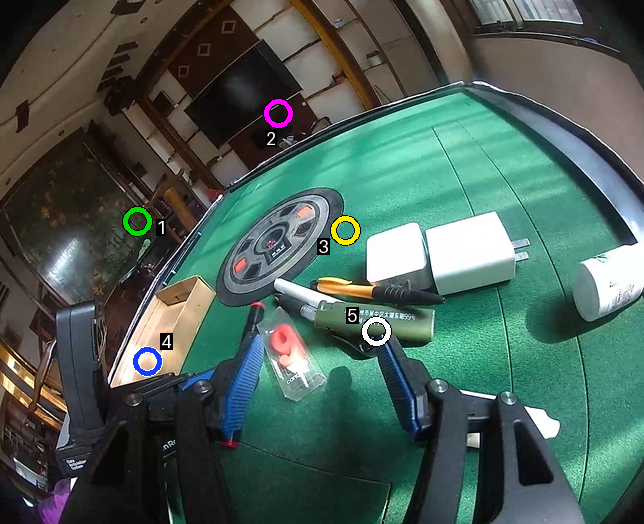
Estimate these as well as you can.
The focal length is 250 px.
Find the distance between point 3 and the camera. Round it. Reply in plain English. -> From the lens, point 3 is about 11 inches away.
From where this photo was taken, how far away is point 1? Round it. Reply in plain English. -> From the lens, point 1 is about 110 inches away.
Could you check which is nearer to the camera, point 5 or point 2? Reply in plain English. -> Between point 5 and point 2, the lens is nearest to point 5.
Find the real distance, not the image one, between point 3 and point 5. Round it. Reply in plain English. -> Point 3 and point 5 sit about 6 inches from each other.
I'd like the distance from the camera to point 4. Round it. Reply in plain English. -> The camera is separated from point 4 by 13 inches.
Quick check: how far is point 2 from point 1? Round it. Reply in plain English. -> Straight-line distance, point 2 to point 1: 96 inches.
